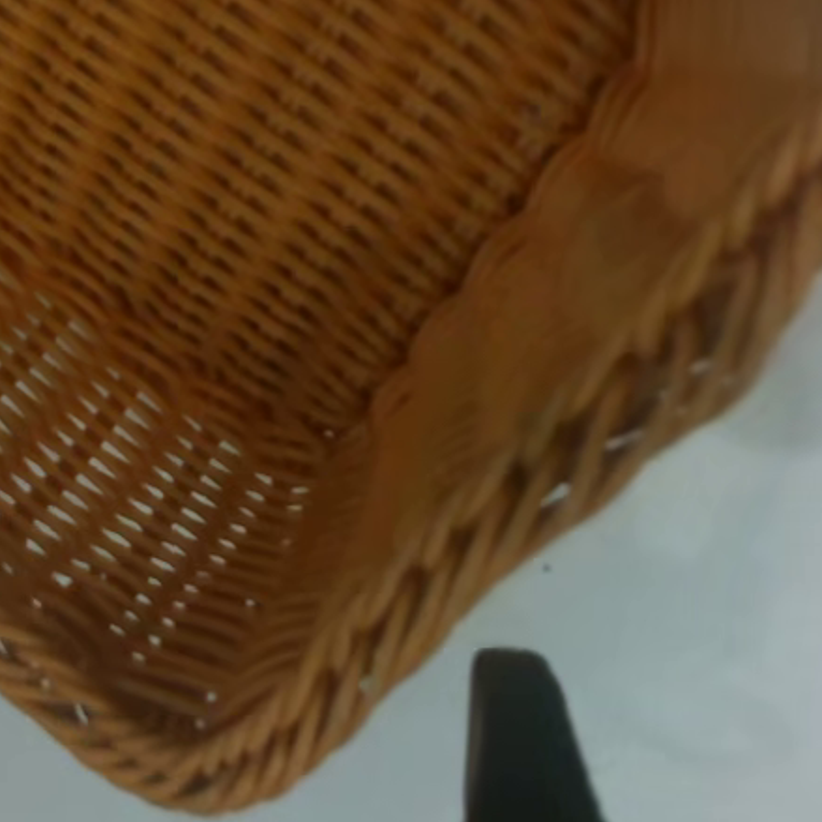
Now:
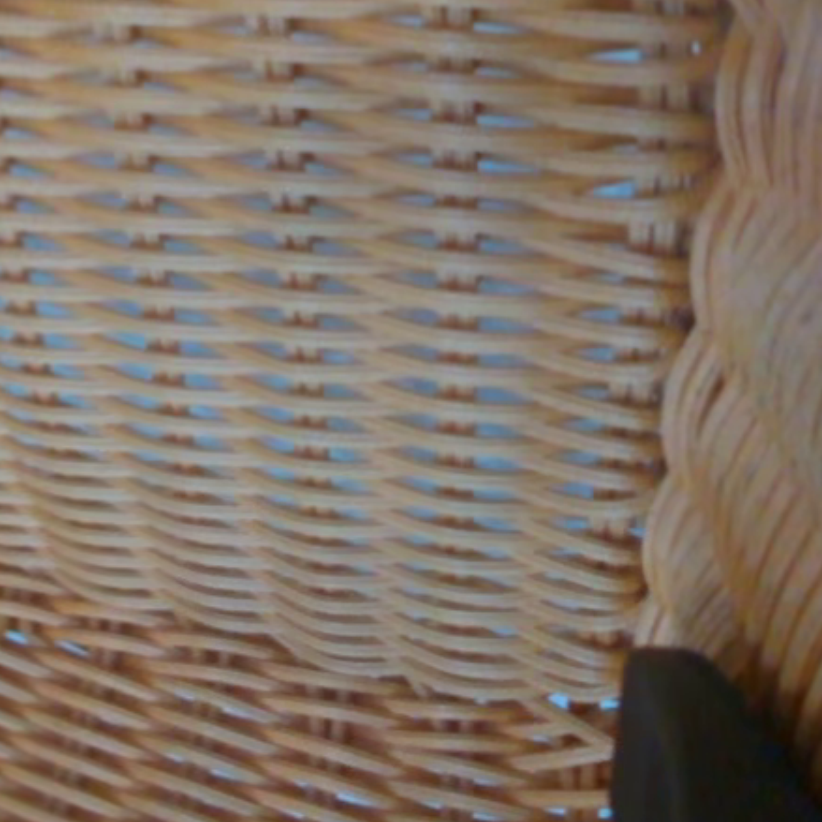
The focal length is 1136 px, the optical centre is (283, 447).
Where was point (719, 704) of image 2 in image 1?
on the gripper
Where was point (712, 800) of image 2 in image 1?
on the gripper
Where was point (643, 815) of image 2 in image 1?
on the gripper
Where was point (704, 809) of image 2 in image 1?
on the gripper
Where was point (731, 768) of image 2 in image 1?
on the gripper
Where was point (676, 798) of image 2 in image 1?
on the gripper
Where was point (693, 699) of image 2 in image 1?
on the gripper
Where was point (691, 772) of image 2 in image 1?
on the gripper
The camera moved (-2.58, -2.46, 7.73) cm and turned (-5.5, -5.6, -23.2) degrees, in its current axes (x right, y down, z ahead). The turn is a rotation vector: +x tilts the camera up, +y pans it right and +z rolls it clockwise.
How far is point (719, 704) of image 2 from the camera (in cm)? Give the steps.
In image 1: it moves with the camera, so can't triangulate
Depth by eye ≈ 11.1 cm
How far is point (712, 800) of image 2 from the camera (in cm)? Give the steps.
In image 1: it moves with the camera, so can't triangulate
Depth by eye ≈ 9.4 cm
